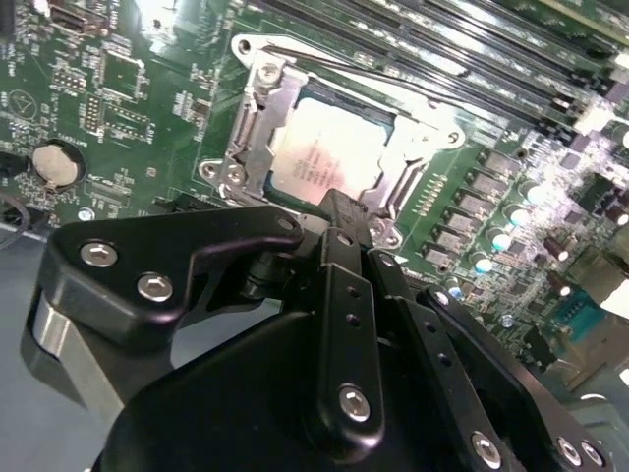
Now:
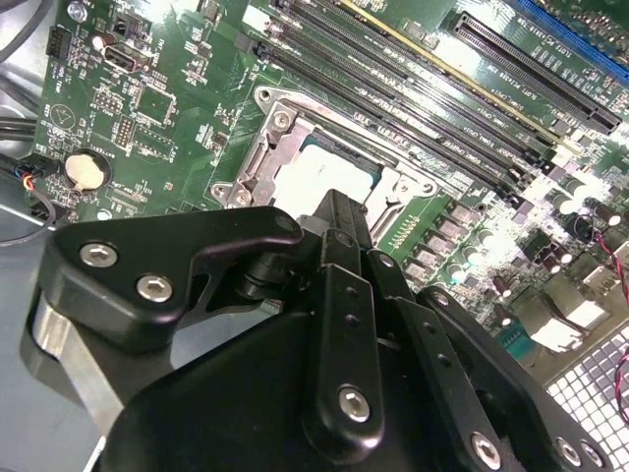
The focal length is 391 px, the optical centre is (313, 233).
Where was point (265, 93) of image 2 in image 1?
[245, 44]
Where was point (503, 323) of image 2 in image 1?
[561, 293]
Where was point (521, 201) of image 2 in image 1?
[573, 135]
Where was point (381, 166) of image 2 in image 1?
[394, 116]
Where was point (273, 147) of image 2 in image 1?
[263, 107]
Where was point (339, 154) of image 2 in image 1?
[342, 107]
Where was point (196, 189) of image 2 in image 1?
[182, 172]
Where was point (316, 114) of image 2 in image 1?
[309, 61]
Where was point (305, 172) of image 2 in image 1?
[303, 134]
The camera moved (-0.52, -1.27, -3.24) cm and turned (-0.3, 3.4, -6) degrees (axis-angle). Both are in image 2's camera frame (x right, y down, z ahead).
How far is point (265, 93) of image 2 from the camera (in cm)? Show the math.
Match in image 1: (245, 44)
Lens distortion: small
With the camera's turn undone = (245, 44) rotated by (0.3, -3.4, 6) degrees = (241, 32)
Shift in y = 32 - 93 = -61 px
Pixels from centre = 32 - 233 = -201 px
Depth = (focal length * move down - pixels from centre * move ahead) / shift = (391 * (-1.27) - (-201) * (-3.24)) / (-61) = (-496.57 - 651.24) / (-61) = -1147.81 / (-61) = 18.8 cm
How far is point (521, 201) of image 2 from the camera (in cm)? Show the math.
Match in image 1: (573, 135)
Lens distortion: small
With the camera's turn undone = (573, 135) rotated by (0.3, -3.4, 6) degrees = (550, 162)
Shift in y = 162 - 201 = -39 px
Pixels from centre = 162 - 233 = -71 px
Depth = (focal length * move down - pixels from centre * move ahead) / shift = (391 * (-1.27) - (-71) * (-3.24)) / (-39) = (-496.57 - 230.04) / (-39) = -726.61 / (-39) = 18.6 cm
